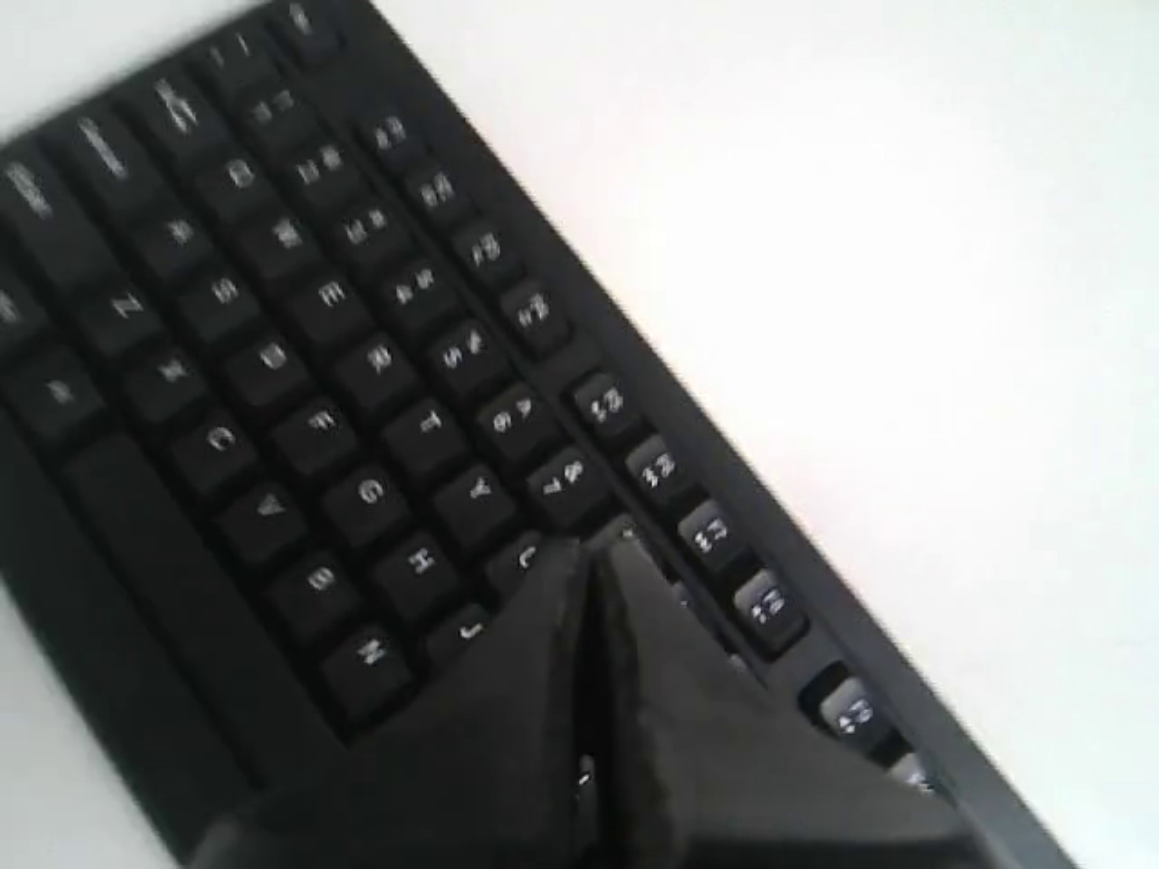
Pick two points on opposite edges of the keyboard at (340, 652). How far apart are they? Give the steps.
Actual size ≈ 14.3 cm
Edges: (146, 810), (675, 381)
Size in the image = √((675 − 146)² + (810 − 381)²) = 681 px
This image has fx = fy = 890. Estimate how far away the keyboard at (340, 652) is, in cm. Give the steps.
Depth = focal length × actual size ÷ size in the image = 890 × 14.3 ÷ 681 = 18.7 cm
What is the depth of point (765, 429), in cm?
23.4
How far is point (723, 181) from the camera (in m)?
0.254
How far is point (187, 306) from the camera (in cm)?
20.0
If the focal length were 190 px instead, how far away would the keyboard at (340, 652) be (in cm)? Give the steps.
Depth = focal length × actual size ÷ size in the image = 190 × 14.3 ÷ 681 = 4.0 cm
